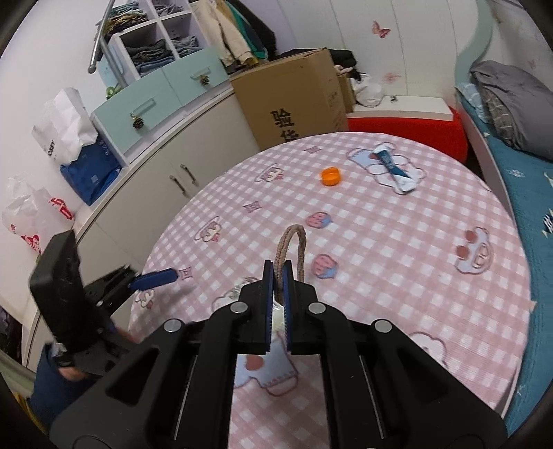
the surface at [248, 340] depth from viewpoint: 0.067 m
the surface at [227, 310] depth from viewpoint: 0.077 m
the worktop at [397, 249] depth from viewpoint: 0.197 m
the surface at [410, 228] depth from viewpoint: 0.207 m
the surface at [421, 352] depth from viewpoint: 0.048 m
